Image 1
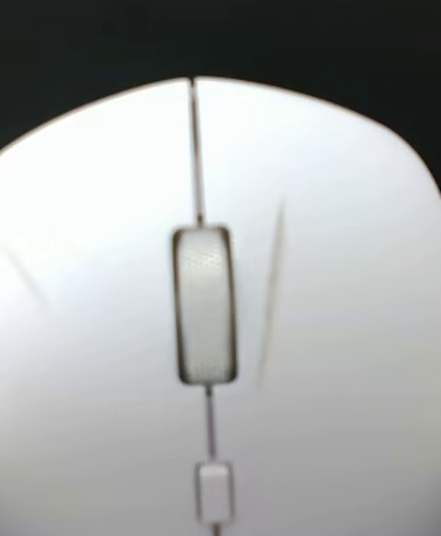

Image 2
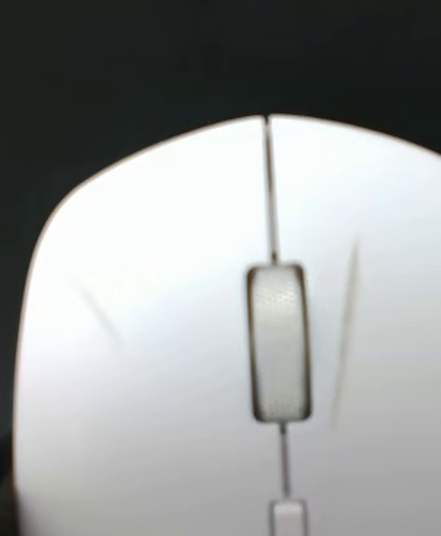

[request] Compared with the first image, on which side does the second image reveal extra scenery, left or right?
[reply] left
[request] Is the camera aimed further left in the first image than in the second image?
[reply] no
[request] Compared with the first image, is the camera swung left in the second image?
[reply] yes
